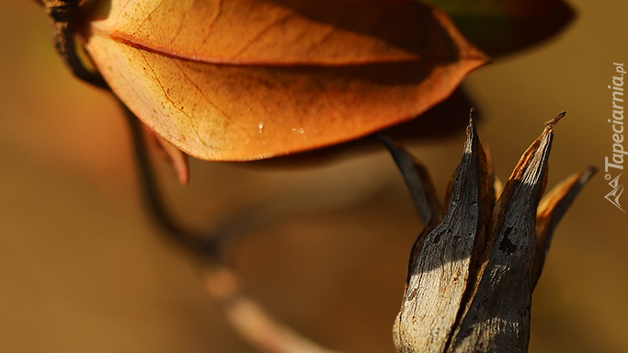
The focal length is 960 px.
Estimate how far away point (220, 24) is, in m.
0.05
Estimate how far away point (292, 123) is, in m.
0.05
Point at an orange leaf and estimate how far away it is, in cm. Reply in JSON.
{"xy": [264, 56], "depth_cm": 5.4}
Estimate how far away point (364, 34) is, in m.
0.06
